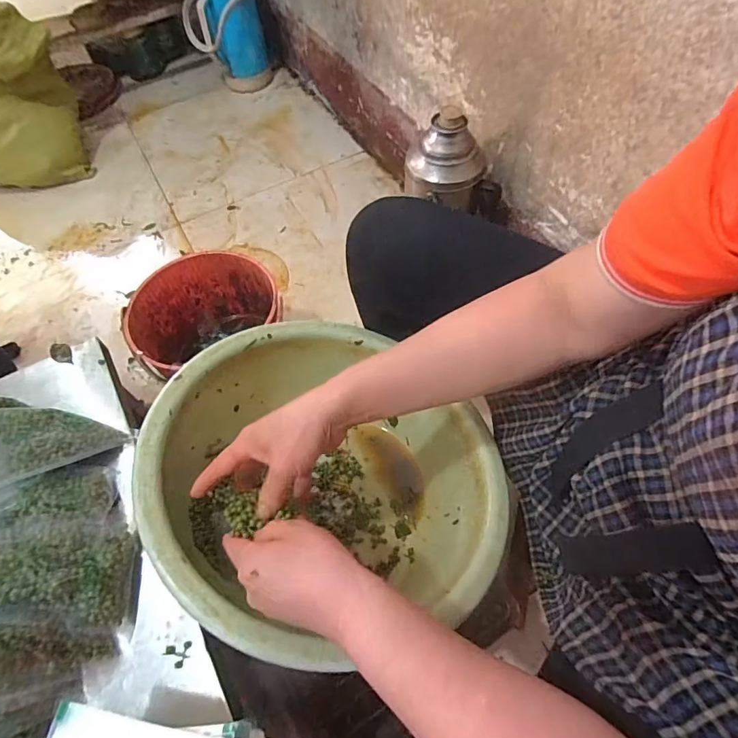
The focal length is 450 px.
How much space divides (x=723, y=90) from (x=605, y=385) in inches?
15.88

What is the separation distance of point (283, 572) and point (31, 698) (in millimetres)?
193

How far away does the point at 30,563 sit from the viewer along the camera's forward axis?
32.6cm

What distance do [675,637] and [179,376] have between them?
0.50 m

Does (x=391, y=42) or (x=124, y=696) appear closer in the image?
(x=124, y=696)

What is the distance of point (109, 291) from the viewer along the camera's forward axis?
1221 millimetres

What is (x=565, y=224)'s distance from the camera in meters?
0.85

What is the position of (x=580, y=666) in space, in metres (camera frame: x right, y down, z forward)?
(0.159, 0.226, 0.336)

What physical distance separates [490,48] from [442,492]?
77.7cm

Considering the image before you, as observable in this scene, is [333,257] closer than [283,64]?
Yes

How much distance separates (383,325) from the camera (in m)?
0.59

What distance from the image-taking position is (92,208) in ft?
4.64

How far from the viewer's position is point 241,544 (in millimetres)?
351

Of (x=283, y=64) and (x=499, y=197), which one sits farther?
(x=283, y=64)

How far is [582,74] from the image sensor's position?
68.7 centimetres

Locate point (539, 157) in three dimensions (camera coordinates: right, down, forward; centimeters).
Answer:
(30.6, -37.9, 82.8)

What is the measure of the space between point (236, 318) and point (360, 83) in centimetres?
79.8

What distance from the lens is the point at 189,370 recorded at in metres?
0.49

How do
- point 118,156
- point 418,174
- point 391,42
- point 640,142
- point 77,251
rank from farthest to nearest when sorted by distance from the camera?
point 118,156, point 77,251, point 391,42, point 418,174, point 640,142

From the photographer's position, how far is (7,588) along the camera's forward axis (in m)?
0.31

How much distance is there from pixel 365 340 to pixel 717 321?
0.41 metres

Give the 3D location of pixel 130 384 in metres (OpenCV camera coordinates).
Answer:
(-0.546, 0.040, 1.018)

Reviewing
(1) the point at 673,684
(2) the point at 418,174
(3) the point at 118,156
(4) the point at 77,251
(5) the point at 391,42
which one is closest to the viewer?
(1) the point at 673,684
